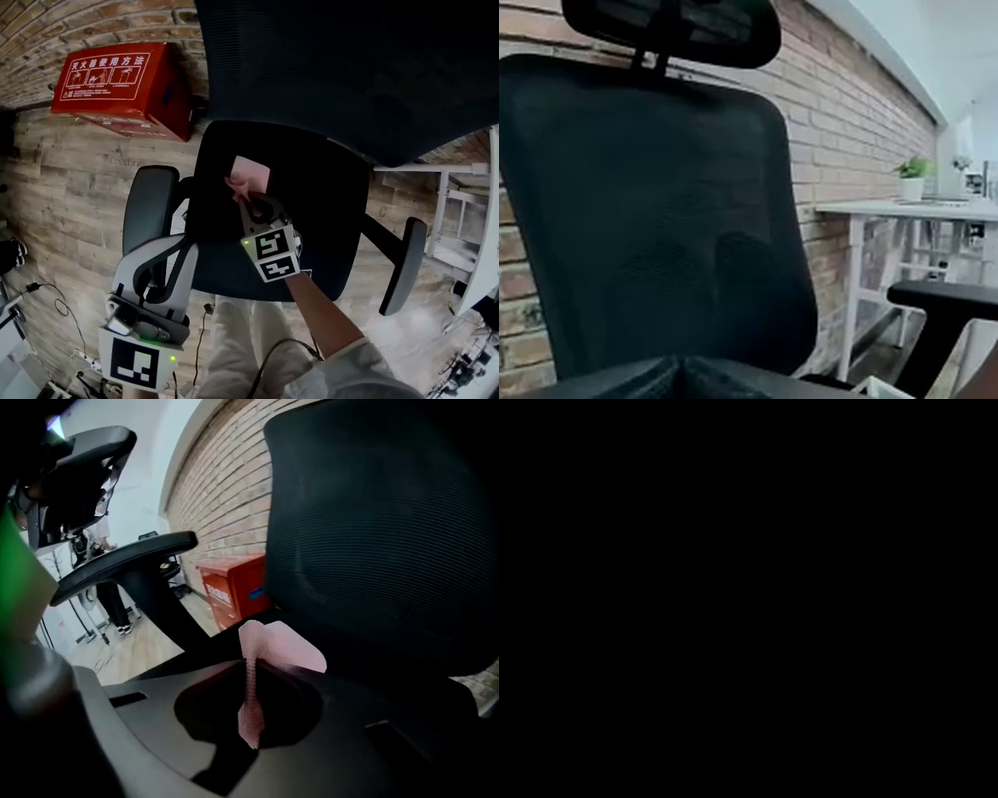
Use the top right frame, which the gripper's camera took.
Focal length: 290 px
**distance camera point column 893, row 97**
1.832 m.

**What's the camera depth reading for point column 640, row 227?**
Depth: 0.364 m.

**Point column 845, row 160 vs point column 737, row 144, which is nearer the lens?**
Point column 737, row 144 is closer to the camera.

**How far is point column 503, row 231 from me, looking through this camera?**
Roughly 0.342 m from the viewpoint.

**What's the depth of point column 859, row 328 in this frame?**
That's 1.349 m.

**What depth would a depth sensor at the camera report for point column 636, row 238?**
That's 0.356 m.

